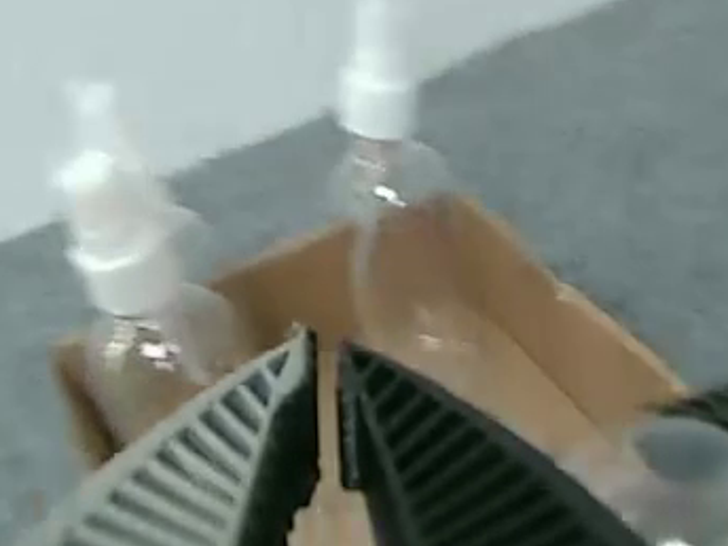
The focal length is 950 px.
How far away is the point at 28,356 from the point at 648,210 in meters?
0.325

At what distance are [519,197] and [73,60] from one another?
0.270 meters

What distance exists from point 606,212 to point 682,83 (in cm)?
12.8

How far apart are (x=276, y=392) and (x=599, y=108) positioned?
1.601ft

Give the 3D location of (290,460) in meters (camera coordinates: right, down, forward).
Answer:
(-0.008, 0.022, 0.114)

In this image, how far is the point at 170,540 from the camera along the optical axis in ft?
0.299

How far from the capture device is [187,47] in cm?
57.9

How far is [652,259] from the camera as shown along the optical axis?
1.520ft

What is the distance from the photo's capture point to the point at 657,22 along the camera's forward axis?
619 mm

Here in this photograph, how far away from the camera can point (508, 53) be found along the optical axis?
628mm

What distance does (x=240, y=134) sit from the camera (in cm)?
62.9

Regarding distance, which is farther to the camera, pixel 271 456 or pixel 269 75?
pixel 269 75

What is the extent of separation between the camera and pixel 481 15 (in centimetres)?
64.4

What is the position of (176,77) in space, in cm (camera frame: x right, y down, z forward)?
(-11.5, -12.1, 58.7)

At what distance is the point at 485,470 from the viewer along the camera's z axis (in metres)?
0.103

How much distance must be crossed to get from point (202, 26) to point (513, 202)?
0.715 ft

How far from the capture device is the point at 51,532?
0.093m

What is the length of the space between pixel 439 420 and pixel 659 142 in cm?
45.5

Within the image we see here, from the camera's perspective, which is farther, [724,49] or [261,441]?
[724,49]

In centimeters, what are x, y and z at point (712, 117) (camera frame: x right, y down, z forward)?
(20.0, -8.9, 53.5)
